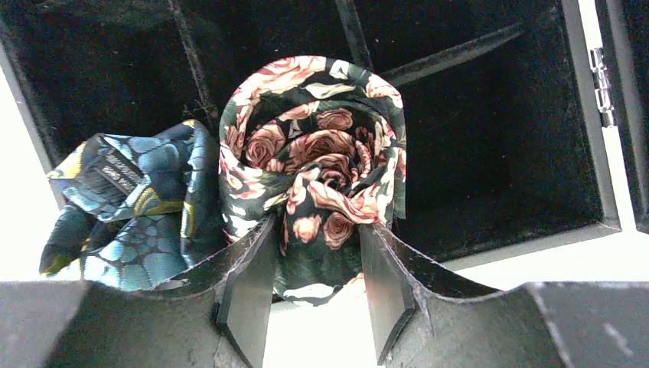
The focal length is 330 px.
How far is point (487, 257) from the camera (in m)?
0.141
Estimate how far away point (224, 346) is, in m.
0.066
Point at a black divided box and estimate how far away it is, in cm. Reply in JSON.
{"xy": [120, 67], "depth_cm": 21.3}
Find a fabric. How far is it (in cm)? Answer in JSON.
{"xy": [311, 129], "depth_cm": 15.2}
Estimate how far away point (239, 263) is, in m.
0.090
